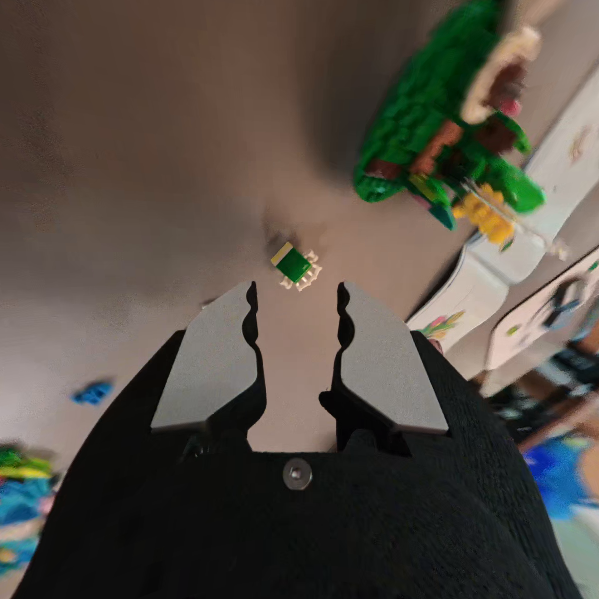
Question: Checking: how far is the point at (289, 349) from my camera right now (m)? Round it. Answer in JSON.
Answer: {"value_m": 0.22}

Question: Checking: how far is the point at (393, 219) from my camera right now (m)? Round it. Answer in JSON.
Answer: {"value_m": 0.18}

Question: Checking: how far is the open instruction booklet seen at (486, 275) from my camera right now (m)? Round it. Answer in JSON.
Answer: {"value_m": 0.27}

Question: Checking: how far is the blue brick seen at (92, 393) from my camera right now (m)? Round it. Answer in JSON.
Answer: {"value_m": 0.16}

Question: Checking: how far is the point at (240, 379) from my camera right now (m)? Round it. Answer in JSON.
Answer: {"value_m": 0.07}

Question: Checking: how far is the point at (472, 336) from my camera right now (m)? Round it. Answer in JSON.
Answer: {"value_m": 0.36}

